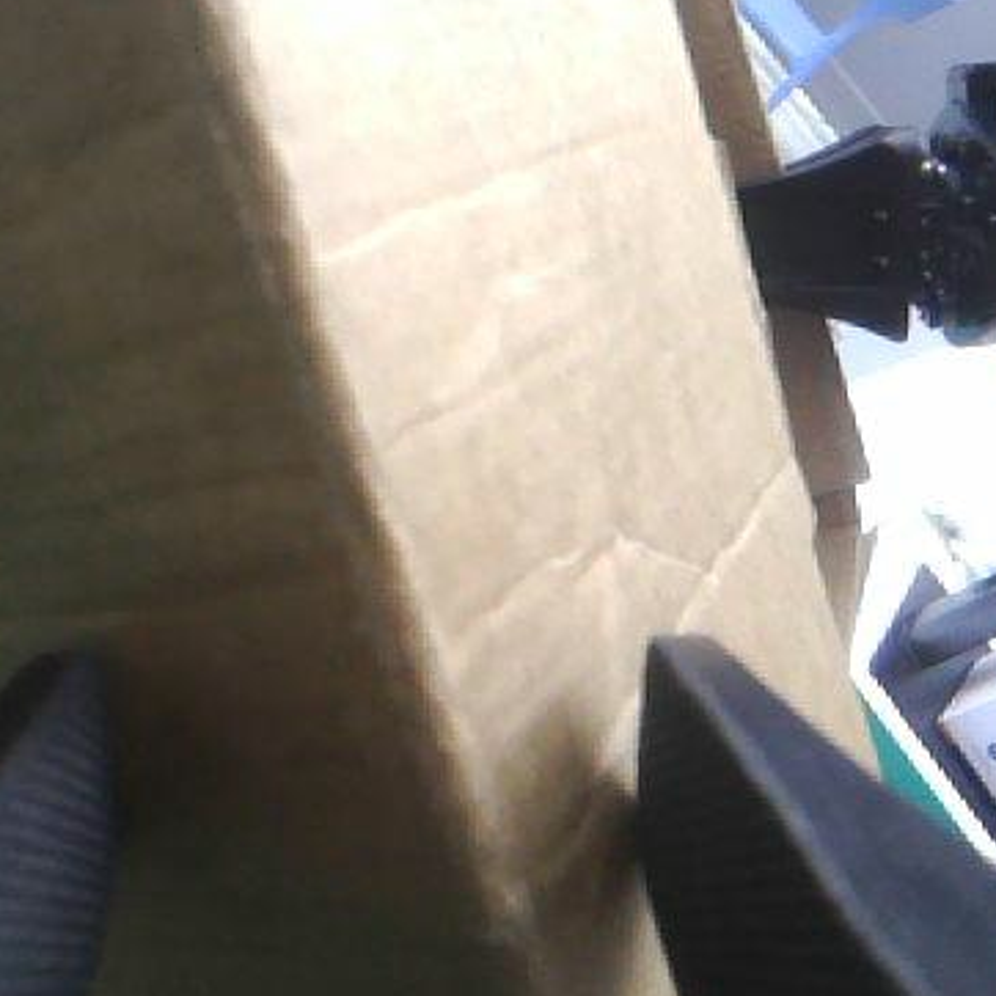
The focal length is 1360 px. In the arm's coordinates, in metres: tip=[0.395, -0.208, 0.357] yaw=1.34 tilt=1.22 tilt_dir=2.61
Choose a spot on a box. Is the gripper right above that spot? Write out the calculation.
Box: pixel (320, 342)
Spot straight below the gripper: (378, 740)
Offset right in the image ≈ -0.027 m
Offset up in the image ≈ 0.011 m
Image right, in the arm's axes = (cos(yaw), sin(yaw)) = (cos(1.34), sin(1.34)) = (0.229, 0.973)
Image up, in the arm's axes = (-sin(yaw), cos(yaw)) = (-0.973, 0.229)
Move = offset right × image right + offset up × image up = -0.027 × (0.229, 0.973) + 0.011 × (-0.973, 0.229) = (-0.017, -0.024) m
Target = tip + move = (0.395, -0.208) + (-0.017, -0.024) = (0.378, -0.232) m
Length of the move = √((-0.017)² + (-0.024)²) = 0.029 m
Lined up (within 0.02 m)? 0.029 ≥ 0.02, so no
